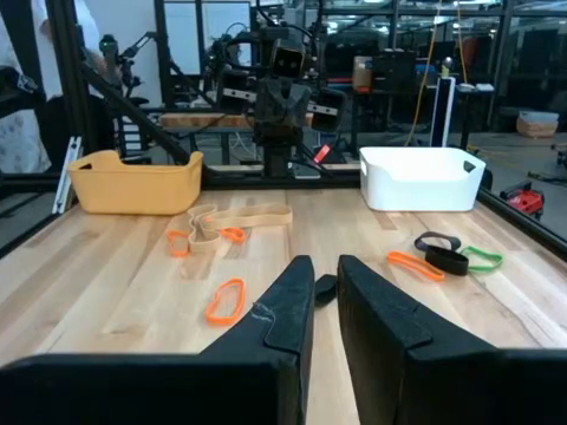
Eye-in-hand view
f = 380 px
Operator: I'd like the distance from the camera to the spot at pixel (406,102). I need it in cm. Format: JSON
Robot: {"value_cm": 393}
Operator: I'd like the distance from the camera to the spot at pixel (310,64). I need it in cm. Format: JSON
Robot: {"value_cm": 57}
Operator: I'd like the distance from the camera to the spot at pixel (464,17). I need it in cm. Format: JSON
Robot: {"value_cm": 423}
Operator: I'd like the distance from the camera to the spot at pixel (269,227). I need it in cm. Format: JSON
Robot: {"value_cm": 59}
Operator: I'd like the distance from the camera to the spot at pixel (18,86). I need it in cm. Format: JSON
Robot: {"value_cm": 112}
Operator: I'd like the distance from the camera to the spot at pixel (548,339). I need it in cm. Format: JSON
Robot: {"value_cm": 34}
